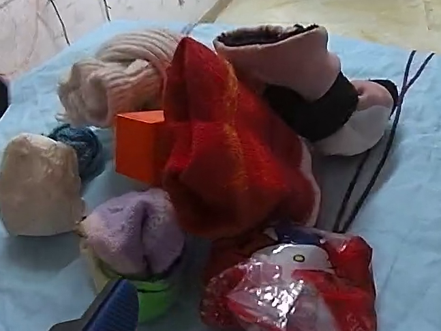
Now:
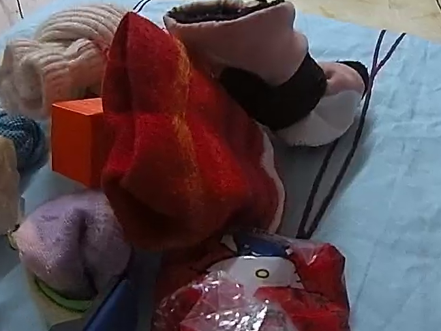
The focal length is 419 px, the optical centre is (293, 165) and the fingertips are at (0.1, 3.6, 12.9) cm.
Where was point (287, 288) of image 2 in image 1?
[320, 271]
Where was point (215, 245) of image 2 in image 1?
[259, 235]
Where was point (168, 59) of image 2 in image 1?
[219, 76]
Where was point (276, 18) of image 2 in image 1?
[311, 42]
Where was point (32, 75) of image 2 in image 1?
[99, 89]
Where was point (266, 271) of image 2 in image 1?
[302, 256]
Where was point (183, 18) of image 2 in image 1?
[230, 41]
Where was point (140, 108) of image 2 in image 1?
[196, 117]
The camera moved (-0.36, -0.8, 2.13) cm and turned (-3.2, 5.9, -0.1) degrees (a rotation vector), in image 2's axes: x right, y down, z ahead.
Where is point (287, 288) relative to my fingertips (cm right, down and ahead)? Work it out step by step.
Match in image 1: (320, 271)
Lens distortion: small
Without the rotation = (320, 271) rotated by (3.2, -5.9, 0.1) degrees = (277, 246)
Parallax in y = 246 − 288 = -42 px
Pixels from centre = 246 − 165 = 81 px
Depth = (focal length × move down − pixels from centre × move ahead) / parallax = (419 × (-0.8) − 81 × 2.13) / (-42) = (-335.2 − 172.53) / (-42) = -507.73 / (-42) = 12.1 cm
Right of the camera = (x − centre x) × depth / focal length = (287 − 293) × 12.1 / 419 = -0.2 cm
Down from the camera = (y − centre y) × depth / focal length = (288 − 165) × 12.1 / 419 = 3.6 cm
Offset = (right, down, depth) − fingertips = (-0.2, 3.6, 12.1) − (0.1, 3.6, 12.9) = (-0.3, 0.0, -0.8) cm
If I closed now, would that point be between the fingertips? yes
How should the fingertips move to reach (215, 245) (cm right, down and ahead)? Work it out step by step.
Match in image 1: (259, 235)
Lens distortion: small
Without the rotation = (259, 235) rotated by (3.2, -5.9, 0.1) degrees = (215, 212)
Parallax in y = 212 − 245 = -33 px
Pixels from centre = 212 − 165 = 47 px
Depth = (focal length × move down − pixels from centre × move ahead) / parallax = (419 × (-0.8) − 47 × 2.13) / (-33) = (-335.2 − 100.11) / (-33) = -435.31 / (-33) = 13.2 cm
Right of the camera = (x − centre x) × depth / focal length = (215 − 293) × 13.2 / 419 = -2.5 cm
Down from the camera = (y − centre y) × depth / focal length = (245 − 165) × 13.2 / 419 = 2.5 cm
Offset = (right, down, depth) − fingertips = (-2.5, 2.5, 13.2) − (0.1, 3.6, 12.9) = (-2.6, -1.1, 0.3) cm
If I closed now, would that point be between the fingertips? maybe
